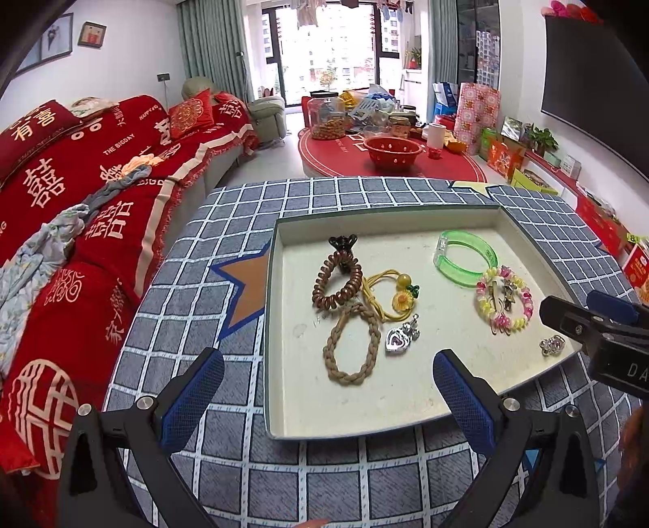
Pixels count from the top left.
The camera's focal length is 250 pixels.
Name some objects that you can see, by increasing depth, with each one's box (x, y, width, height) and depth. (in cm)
1. white tray: [264, 206, 315, 233]; 16.0 cm
2. colorful beaded bracelet: [476, 266, 57, 68]; 18.0 cm
3. silver heart pendant: [385, 328, 26, 25]; 18.1 cm
4. yellow flower hair tie: [361, 269, 58, 53]; 20.2 cm
5. brown coil hair tie: [312, 250, 51, 59]; 20.2 cm
6. green bangle: [434, 230, 64, 58]; 21.5 cm
7. red plastic basket: [364, 136, 60, 35]; 61.4 cm
8. clear plastic jar: [389, 116, 22, 23]; 89.5 cm
9. clear plastic jar: [307, 92, 39, 48]; 107.4 cm
10. red pillow: [169, 89, 45, 51]; 142.5 cm
11. red pillow: [213, 91, 30, 13]; 182.7 cm

